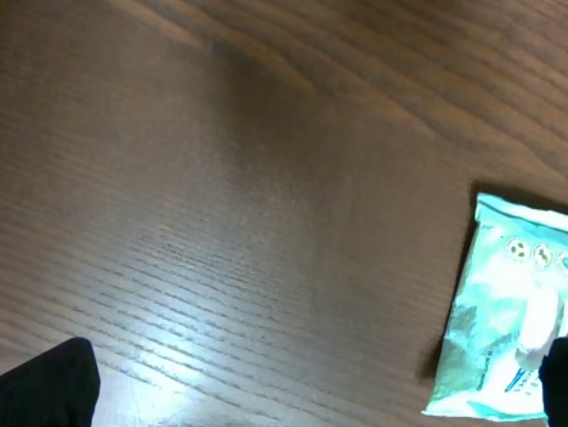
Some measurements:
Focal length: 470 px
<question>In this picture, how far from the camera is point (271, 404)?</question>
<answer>The camera is 26.4 centimeters from point (271, 404).</answer>
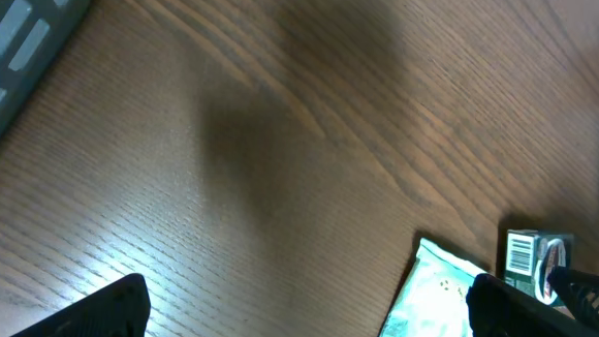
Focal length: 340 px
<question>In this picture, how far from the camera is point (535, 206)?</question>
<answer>The camera is 29.9 centimeters from point (535, 206).</answer>
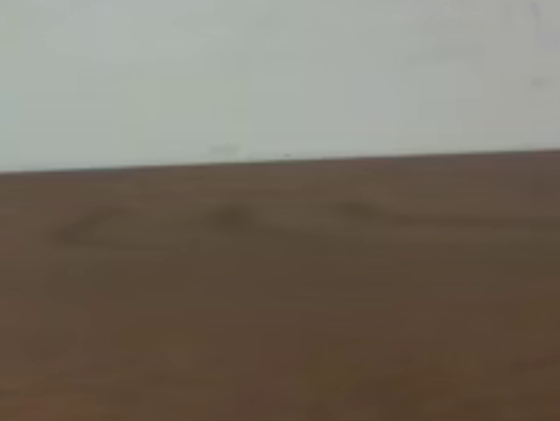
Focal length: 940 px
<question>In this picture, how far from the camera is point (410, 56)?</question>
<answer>The camera is 62.3 centimeters from point (410, 56).</answer>
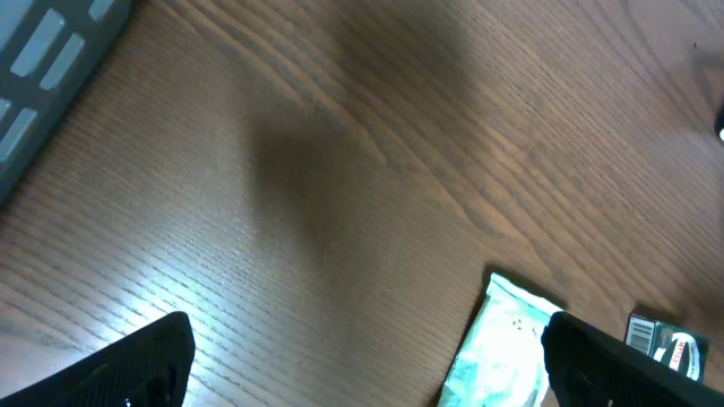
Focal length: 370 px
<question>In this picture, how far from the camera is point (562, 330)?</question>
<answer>The camera is 8.5 centimeters from point (562, 330).</answer>
